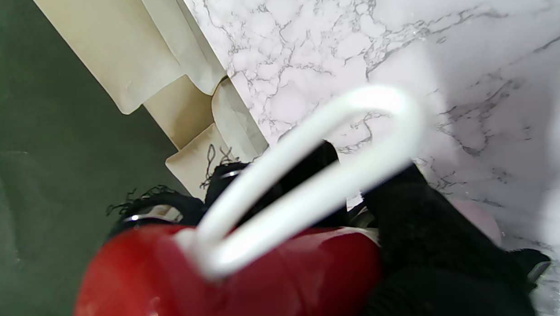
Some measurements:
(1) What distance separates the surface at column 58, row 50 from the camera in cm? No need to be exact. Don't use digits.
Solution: Thirty-seven centimetres
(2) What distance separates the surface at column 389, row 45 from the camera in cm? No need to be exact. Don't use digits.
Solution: Twenty-three centimetres
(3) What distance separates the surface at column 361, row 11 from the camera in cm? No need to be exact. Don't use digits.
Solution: Twenty-two centimetres
